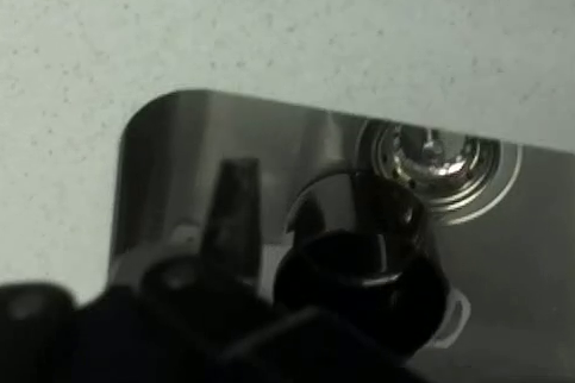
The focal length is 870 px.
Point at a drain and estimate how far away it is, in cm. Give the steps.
Location: (458, 169)
Edge pixels: (358, 160), (507, 189)
Apparent size = √((507 - 358)² + (189 - 160)²) = 152 px
Physical size ≈ 10.8 cm
Distance from the camera = focal length · physical size / apparent size = 870 · 10.8 / 152 = 61.8 cm
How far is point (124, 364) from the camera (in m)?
0.112
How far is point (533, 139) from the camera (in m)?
0.426
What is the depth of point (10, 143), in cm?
44.1
